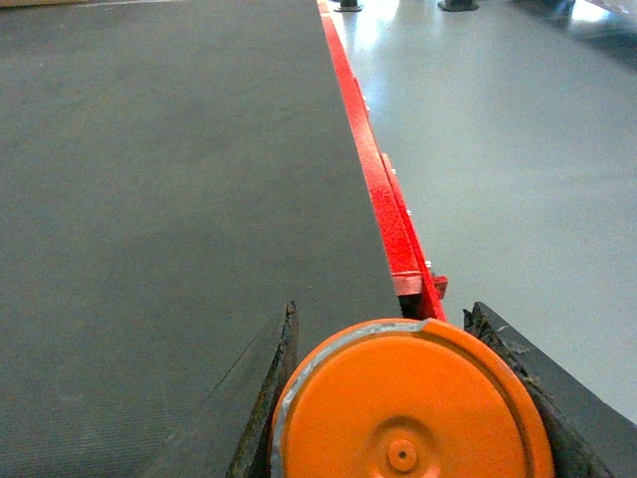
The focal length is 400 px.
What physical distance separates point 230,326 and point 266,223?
126 millimetres

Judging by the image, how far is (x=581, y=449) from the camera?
0.057 meters

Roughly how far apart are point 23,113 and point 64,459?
598mm

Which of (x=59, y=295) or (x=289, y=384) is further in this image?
(x=59, y=295)

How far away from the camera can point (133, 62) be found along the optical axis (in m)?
0.766

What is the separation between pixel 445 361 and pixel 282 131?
1.741 feet

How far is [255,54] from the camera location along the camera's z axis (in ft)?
2.515

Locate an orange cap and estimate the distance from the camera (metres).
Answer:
(410, 407), 0.065 metres

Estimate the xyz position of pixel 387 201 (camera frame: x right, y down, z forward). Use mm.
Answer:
(70, -52, 447)

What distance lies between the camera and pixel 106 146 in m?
0.556

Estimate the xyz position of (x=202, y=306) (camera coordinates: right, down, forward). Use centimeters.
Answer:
(-10.8, 5.1, 35.0)

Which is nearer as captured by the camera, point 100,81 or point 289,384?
point 289,384

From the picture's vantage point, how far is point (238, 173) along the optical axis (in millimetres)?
493

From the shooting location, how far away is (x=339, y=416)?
6.6 cm

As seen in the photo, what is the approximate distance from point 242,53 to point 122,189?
437 millimetres

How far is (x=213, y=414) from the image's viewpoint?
64mm

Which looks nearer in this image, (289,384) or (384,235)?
(289,384)

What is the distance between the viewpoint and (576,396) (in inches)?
2.58
